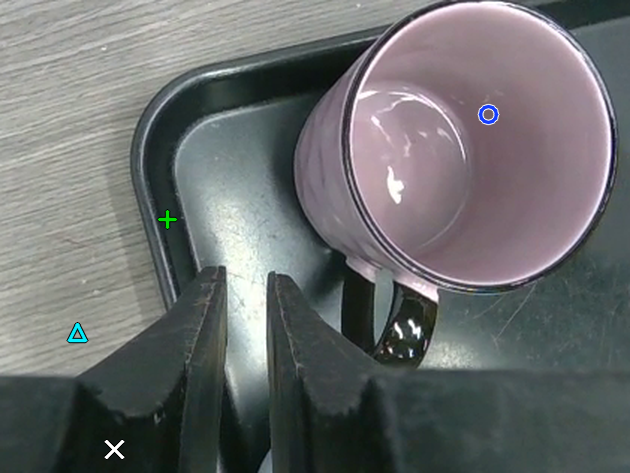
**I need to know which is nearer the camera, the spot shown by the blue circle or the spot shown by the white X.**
The spot shown by the white X

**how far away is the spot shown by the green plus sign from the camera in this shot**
230 mm

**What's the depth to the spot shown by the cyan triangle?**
232 mm

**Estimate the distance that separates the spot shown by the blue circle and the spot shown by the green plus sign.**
133 mm

